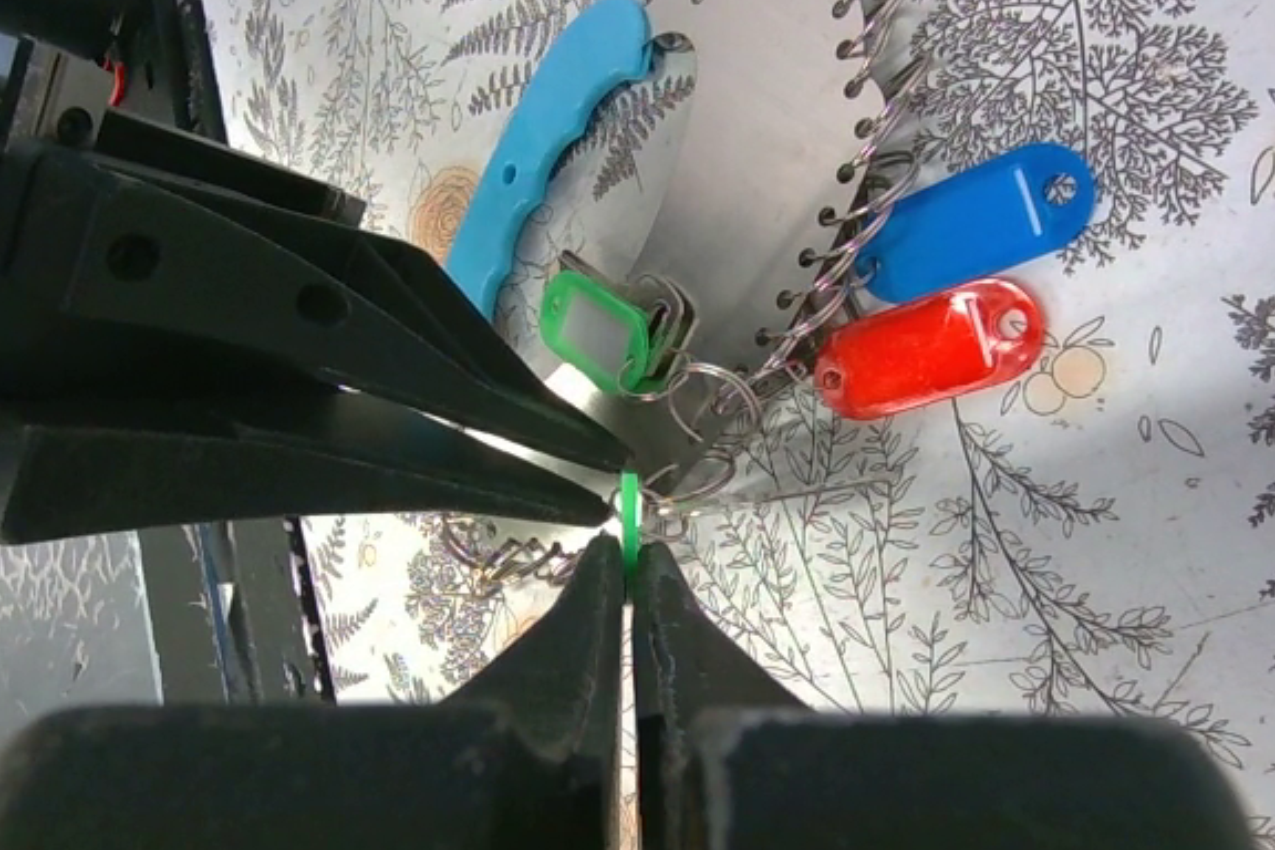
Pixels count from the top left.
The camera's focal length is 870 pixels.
How long is the red key at (961, 341) in actual size in cm? Number only.
4.9
what depth is the light-blue grip at (600, 49) at
(in cm) Number only.
23.3
Grasp planning: width of the red key at (961, 341) in cm? Number only.
2.1
